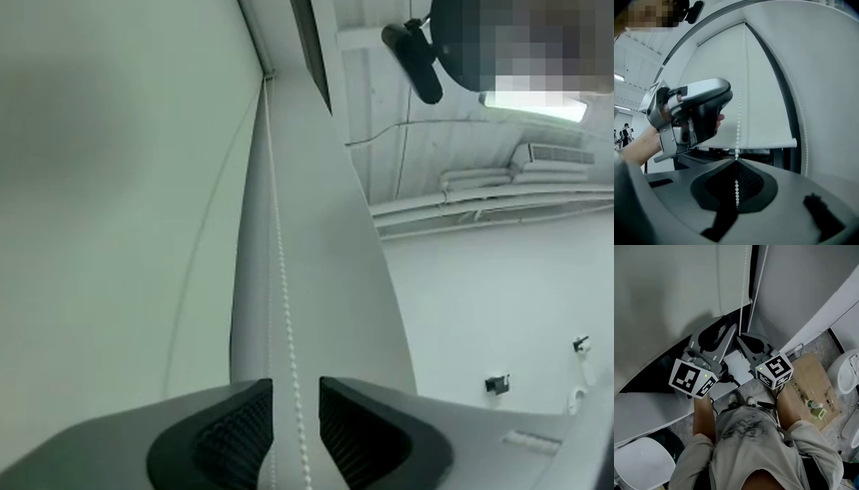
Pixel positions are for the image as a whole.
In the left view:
point [475, 305]–point [343, 104] distance (feet) ... 6.5
further back: point [343, 104] or point [445, 208] ... point [445, 208]
foreground pick, point [420, 269] vs point [381, 94] ... point [381, 94]
camera range to point [481, 349] (feet) ... 4.8
depth reading for point [475, 305] (feet) ... 5.5
point [400, 244] depth value (feet) ... 7.0
